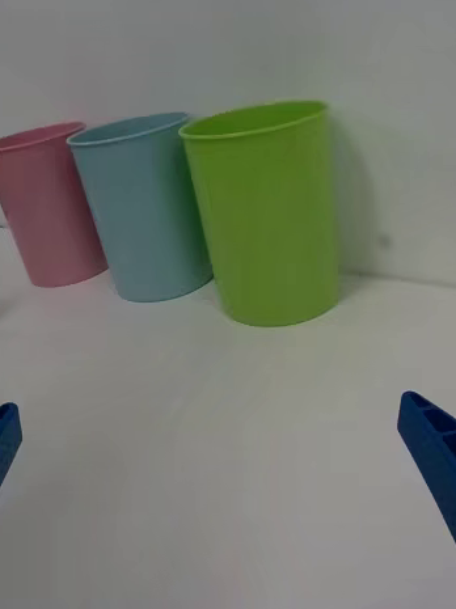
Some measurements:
The depth of the point at 387,160 is 54.0 centimeters.
Measured from the camera, the point at 257,546 is 36.0 centimeters away.
Out of the point at 455,394 and the point at 358,300, closest to the camera is the point at 455,394.
In this image, the depth of the point at 139,346 is roughly 59.1 centimeters.
The distance from the camera to the point at 397,470 comes out to 38.8 centimeters.
A straight line from the point at 257,546 to the point at 358,300 would be 31.6 centimeters long.
